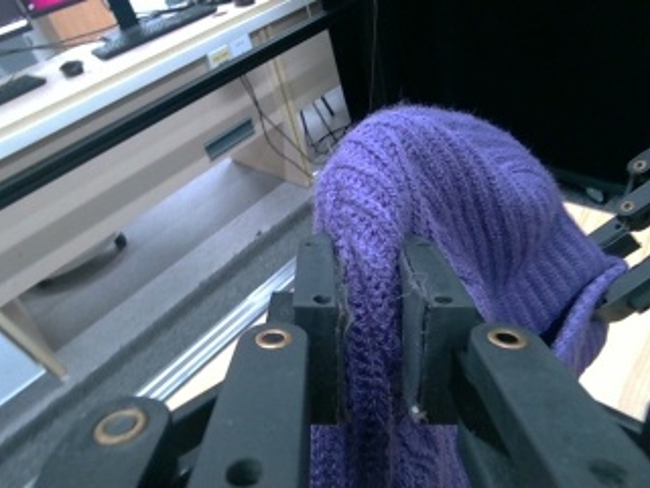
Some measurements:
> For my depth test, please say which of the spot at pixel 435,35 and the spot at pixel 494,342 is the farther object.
the spot at pixel 435,35
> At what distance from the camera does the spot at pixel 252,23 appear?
approx. 1.39 m
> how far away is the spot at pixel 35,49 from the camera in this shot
approx. 1.64 m
